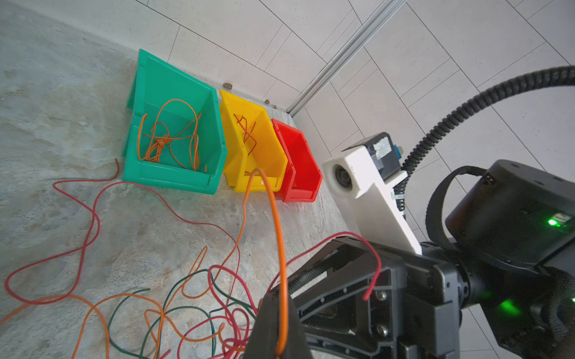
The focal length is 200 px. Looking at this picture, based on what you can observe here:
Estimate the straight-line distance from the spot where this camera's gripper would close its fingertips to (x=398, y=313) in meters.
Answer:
0.082

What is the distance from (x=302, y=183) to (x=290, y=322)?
455mm

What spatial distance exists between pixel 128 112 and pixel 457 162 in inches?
28.02

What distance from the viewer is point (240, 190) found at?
35.6 cm

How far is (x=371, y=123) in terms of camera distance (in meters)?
0.622

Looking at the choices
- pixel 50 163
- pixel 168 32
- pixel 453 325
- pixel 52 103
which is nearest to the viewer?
pixel 453 325

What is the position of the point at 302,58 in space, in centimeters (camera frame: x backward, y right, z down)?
(-60.0, 6.8, -36.5)

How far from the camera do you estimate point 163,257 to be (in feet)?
0.830

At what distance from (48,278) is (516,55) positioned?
837 millimetres

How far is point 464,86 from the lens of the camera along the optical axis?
486 millimetres

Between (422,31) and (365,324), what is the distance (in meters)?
0.693

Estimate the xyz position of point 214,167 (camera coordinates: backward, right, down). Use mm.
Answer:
(-307, -100, -29)

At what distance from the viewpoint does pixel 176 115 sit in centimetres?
37.0

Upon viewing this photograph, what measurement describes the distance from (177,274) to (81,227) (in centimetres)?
11.1

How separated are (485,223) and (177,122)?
1.366ft

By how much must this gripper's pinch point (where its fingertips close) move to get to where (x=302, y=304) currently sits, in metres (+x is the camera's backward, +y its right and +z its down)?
(-0.022, 0.014, 0.013)

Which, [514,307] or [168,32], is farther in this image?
[168,32]

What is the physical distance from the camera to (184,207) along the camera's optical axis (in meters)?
0.303

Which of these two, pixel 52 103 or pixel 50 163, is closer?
pixel 50 163

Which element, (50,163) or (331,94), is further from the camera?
(331,94)

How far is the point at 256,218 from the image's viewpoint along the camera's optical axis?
1.276 feet

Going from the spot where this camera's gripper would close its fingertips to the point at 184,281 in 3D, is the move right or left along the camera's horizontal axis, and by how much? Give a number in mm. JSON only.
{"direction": "left", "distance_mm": 121}

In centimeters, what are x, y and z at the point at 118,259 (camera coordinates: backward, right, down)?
(-22.3, -17.9, 7.4)

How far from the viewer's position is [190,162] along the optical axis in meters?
0.343

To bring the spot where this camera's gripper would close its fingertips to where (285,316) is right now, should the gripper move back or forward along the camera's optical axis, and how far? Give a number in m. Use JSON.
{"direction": "back", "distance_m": 0.022}

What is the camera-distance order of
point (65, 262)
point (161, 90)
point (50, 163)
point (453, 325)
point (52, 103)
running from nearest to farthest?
point (453, 325) < point (65, 262) < point (50, 163) < point (52, 103) < point (161, 90)

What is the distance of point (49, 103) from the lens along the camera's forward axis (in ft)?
0.813
